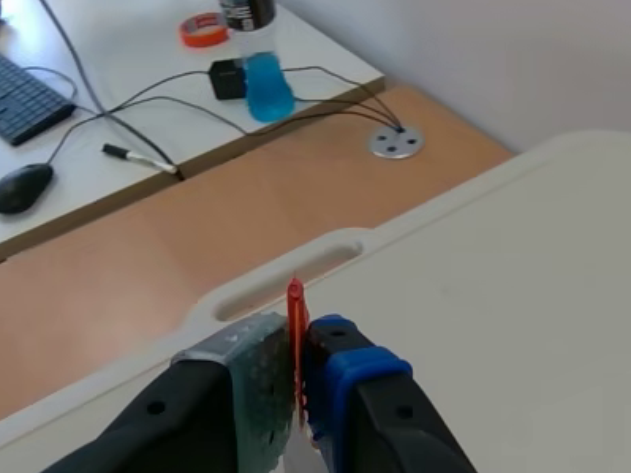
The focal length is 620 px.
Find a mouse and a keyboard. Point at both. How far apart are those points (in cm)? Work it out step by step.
Mouse: pixel (21, 187), depth: about 81.6 cm
Keyboard: pixel (18, 106), depth: about 97.3 cm
Offset in the image plane: about 18.8 cm
Depth offset = 97.3 - 81.6 = 15.7 cm
Total distance = sqrt(offset in the image plane^2 + depth offset^2) = sqrt(18.8^2 + 15.7^2) = 24.5 cm
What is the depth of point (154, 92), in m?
0.976
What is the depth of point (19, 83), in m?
1.022
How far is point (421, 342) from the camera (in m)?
0.341
